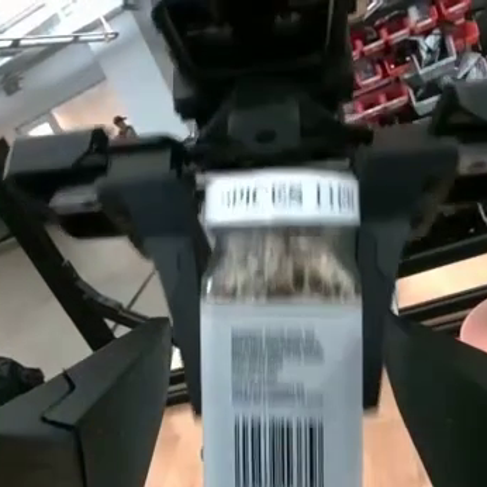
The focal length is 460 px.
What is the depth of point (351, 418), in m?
0.113
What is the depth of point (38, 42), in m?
4.572
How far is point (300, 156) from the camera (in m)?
0.153
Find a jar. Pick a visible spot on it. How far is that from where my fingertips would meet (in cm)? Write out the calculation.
Where the fingertips would meet: pixel (275, 334), depth ≈ 10.9 cm
Jar: pixel (280, 287), depth ≈ 11.4 cm
Forward = object depth − fingertip depth = 11.4 − 10.9 = 0.5 cm
Right of the fingertips ≈ 0.2 cm
Down from the fingertips ≈ -1.1 cm
Distance = √(forward² + right² + down²) = √(0.5² + 0.2² + (-1.1)²) = 1.2 cm
